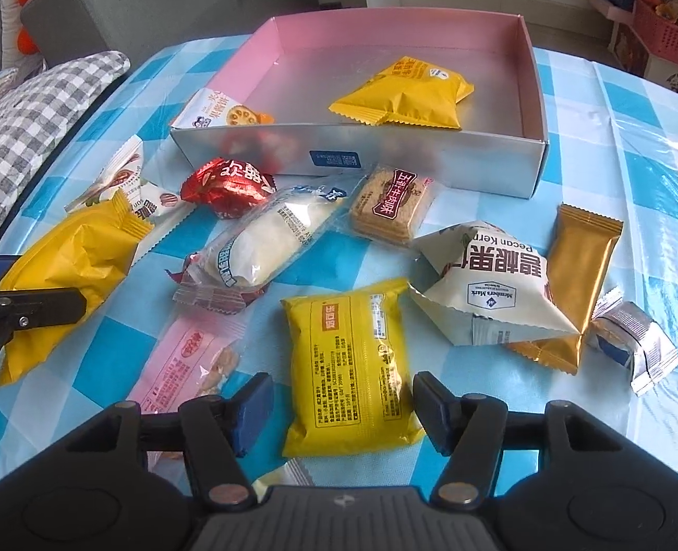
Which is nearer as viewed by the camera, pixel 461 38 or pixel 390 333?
pixel 390 333

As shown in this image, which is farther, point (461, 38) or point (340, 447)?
point (461, 38)

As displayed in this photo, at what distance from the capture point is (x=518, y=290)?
14.5 cm

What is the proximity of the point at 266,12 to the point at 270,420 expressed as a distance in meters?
0.945

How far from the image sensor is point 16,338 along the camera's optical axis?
0.467ft

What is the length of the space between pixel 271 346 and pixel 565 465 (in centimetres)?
16.4

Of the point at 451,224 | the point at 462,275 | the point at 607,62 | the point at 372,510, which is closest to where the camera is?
the point at 372,510

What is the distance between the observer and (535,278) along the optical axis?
5.66 inches

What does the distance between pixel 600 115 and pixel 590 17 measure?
1076 mm

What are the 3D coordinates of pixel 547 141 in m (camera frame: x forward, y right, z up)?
(0.179, 0.111, 0.073)

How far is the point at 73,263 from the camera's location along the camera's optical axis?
0.158 meters

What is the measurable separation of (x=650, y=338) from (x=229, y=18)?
859mm

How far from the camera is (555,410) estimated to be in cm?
7.8

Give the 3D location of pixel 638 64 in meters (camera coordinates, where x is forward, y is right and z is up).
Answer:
(0.681, 0.785, 0.568)

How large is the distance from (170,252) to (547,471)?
256mm

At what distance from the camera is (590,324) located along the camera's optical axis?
166mm

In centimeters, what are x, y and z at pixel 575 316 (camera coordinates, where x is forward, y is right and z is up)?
(16.6, 11.7, -2.0)

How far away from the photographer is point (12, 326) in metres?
0.120

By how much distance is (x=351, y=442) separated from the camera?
0.442 feet

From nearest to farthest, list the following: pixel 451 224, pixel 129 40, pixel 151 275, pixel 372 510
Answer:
pixel 372 510 → pixel 451 224 → pixel 151 275 → pixel 129 40

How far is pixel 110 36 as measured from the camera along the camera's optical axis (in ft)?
1.377

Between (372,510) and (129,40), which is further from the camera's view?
(129,40)
